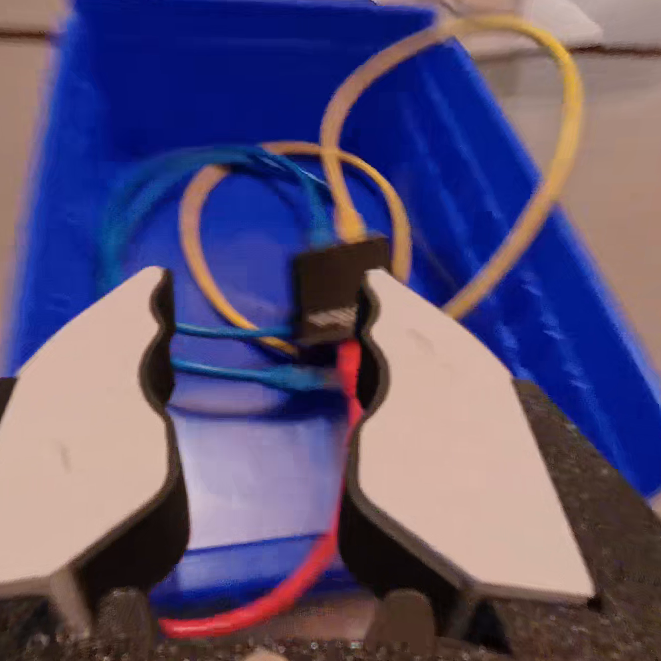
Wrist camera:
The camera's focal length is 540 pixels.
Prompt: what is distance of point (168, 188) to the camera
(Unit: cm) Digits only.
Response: 32.9

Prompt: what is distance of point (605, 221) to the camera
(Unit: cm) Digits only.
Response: 41.2

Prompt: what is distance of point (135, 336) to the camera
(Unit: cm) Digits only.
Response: 9.7

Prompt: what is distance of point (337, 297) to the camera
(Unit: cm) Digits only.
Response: 25.9

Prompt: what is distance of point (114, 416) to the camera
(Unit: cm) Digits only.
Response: 8.0

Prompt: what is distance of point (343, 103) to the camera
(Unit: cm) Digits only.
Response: 33.2

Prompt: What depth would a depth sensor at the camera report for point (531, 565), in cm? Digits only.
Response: 6.7

